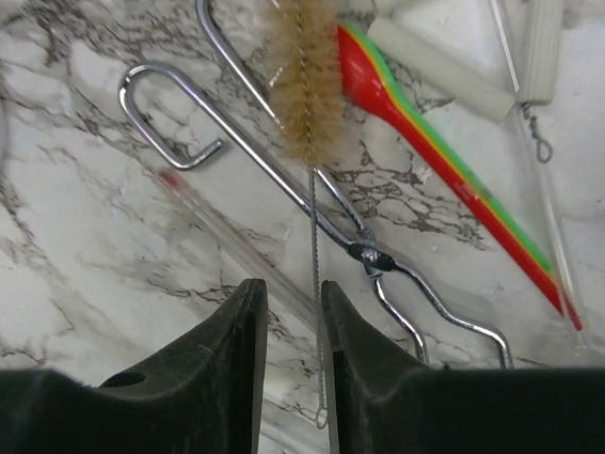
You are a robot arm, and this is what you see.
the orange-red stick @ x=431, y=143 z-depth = 0.17 m.
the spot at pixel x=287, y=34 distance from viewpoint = 0.16 m.
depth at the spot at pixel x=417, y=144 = 0.17 m.
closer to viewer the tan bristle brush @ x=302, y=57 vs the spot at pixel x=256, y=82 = The tan bristle brush @ x=302, y=57.
